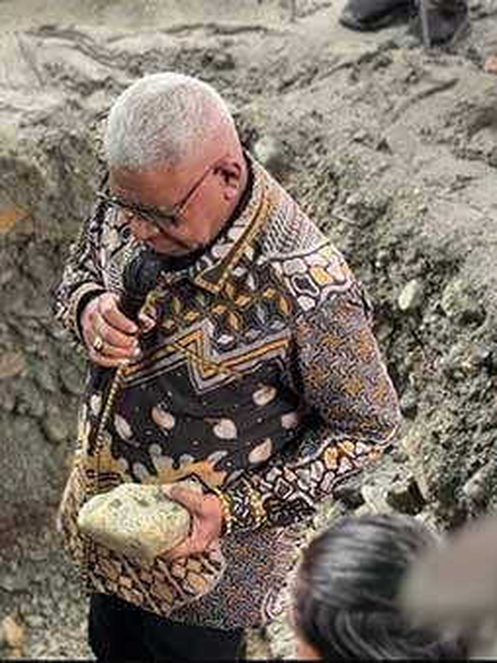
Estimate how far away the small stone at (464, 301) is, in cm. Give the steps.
Edges: (449, 283), (479, 324)
Real size ≈ 11.6 cm
Size in the image = sqrt((479 - 449)^2 + (324 - 283)^2) = 51 px
Focal length ≈ 1140 px
Depth = focal length * real size / size in the image = 1140 * 11.6 / 51 = 259.3 cm
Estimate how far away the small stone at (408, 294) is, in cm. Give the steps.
Edges: (411, 279), (411, 310)
Real size ≈ 7.7 cm
Size in the image = 310 - 279 = 31 px
Depth = focal length * real size / size in the image = 1140 * 7.7 / 31 = 283.2 cm
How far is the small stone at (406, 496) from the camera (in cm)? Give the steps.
Edges: (386, 500), (426, 500)
Real size ≈ 9.6 cm
Size in the image = 426 - 386 = 40 px
Depth = focal length * real size / size in the image = 1140 * 9.6 / 40 = 273.6 cm
